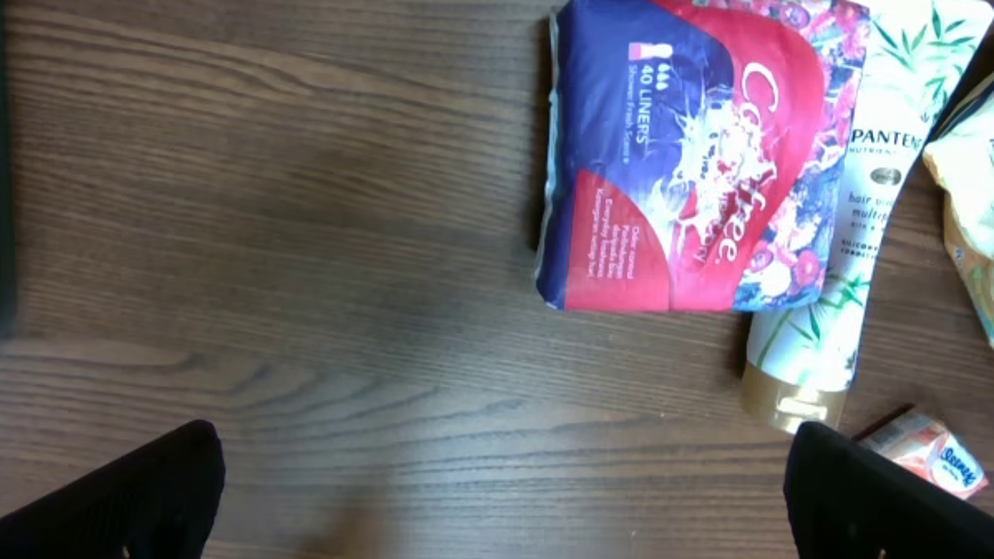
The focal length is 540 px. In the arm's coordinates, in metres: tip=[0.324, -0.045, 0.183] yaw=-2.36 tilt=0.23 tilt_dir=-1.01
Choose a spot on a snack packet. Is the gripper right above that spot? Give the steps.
Snack packet: at (915, 442)
Where the gripper would land: (474, 240)
Offset right in the image ~ 0.249 m
Offset up in the image ~ -0.111 m
Image right, in the arm's axes = (cos(yaw), sin(yaw)) = (cos(-2.36), sin(-2.36)) = (-0.710, -0.704)
Image up, in the arm's axes = (-sin(yaw), cos(yaw)) = (0.704, -0.710)
Move = offset right * image right + offset up * image up = 0.249 * (-0.710, -0.704) + (-0.111) * (0.704, -0.710) = (-0.255, -0.096) m
Goal = tip + move = (0.324, -0.045) + (-0.255, -0.096) = (0.069, -0.141) m
Length of the move = sqrt((-0.255)**2 + (-0.096)**2) = 0.272 m
Lined up (within 0.02 m)? 0.272 >= 0.02, so no
